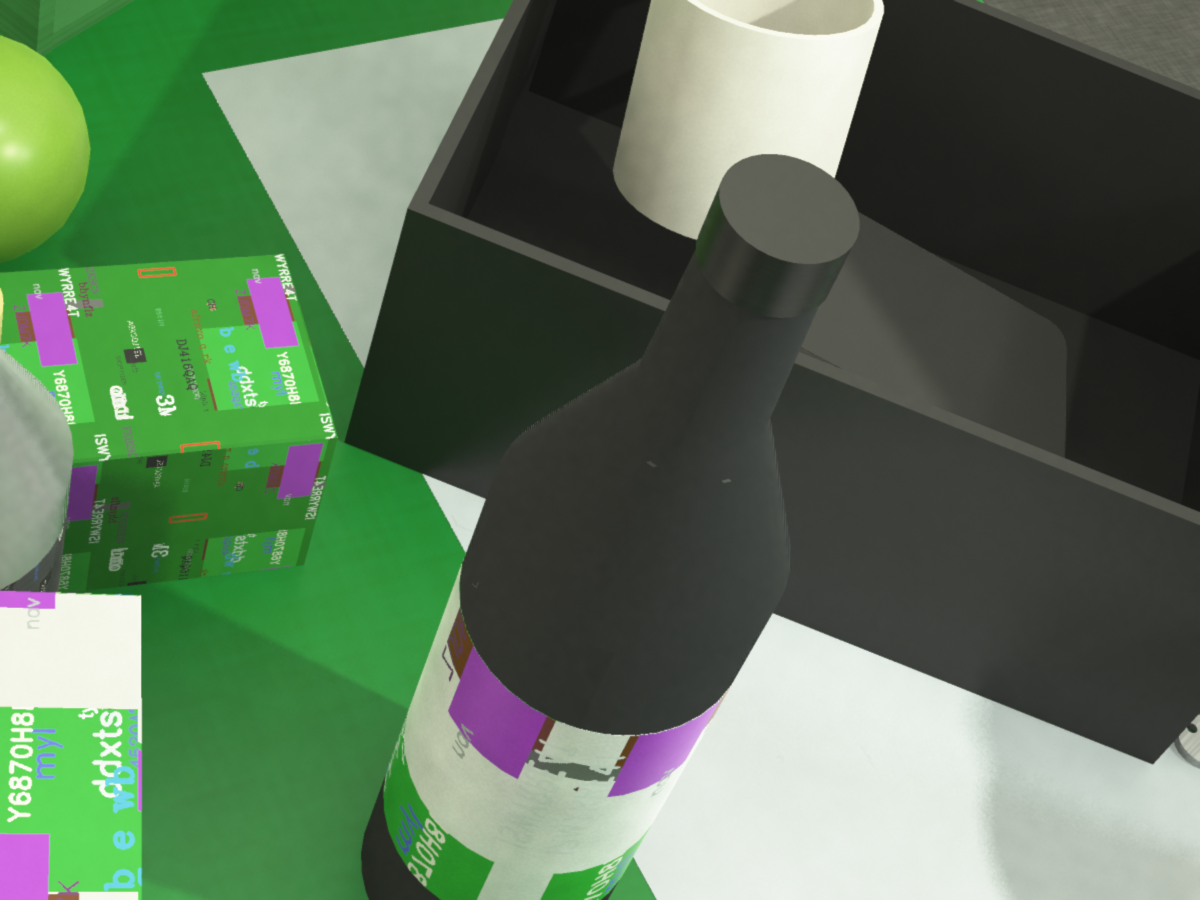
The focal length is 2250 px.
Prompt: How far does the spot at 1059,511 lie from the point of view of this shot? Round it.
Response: About 27 inches

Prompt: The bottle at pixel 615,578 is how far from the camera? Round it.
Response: About 20 inches

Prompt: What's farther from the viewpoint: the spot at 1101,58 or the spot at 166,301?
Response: The spot at 1101,58

